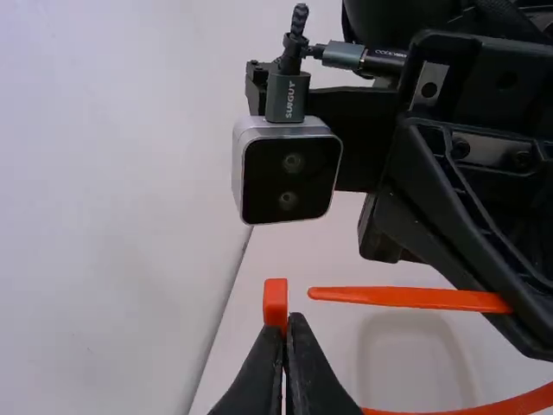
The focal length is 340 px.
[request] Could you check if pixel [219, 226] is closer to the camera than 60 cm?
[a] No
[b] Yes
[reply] [a] No
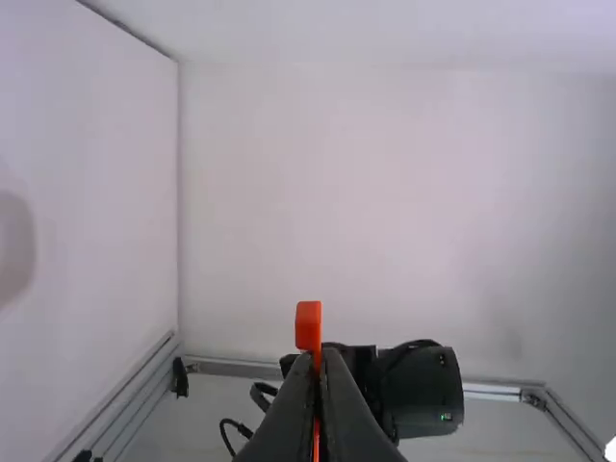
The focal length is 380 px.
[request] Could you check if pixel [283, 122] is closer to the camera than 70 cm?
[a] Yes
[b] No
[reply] [b] No
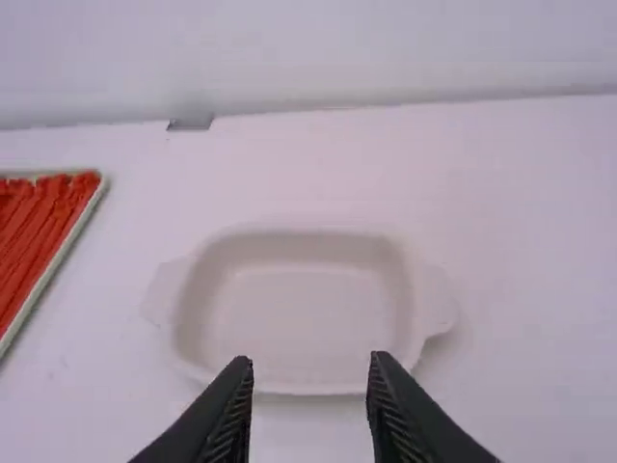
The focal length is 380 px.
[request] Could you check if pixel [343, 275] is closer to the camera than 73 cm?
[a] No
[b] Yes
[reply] [b] Yes
